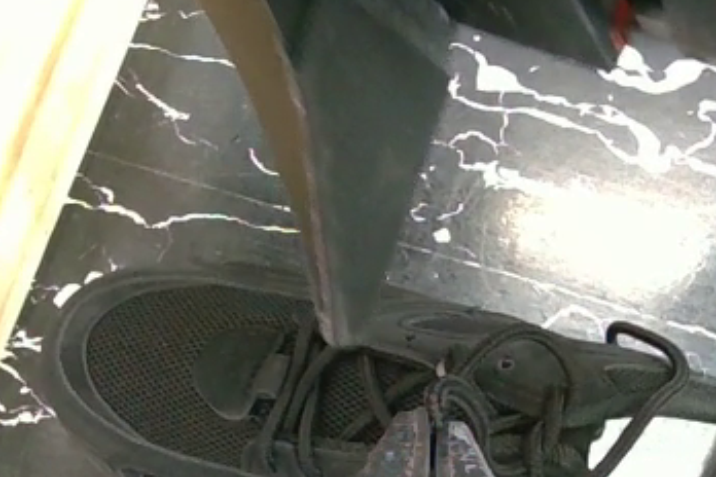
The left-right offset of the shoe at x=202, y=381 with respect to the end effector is 6.9 centimetres to the left.
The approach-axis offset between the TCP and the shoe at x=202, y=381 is 5.6 centimetres.
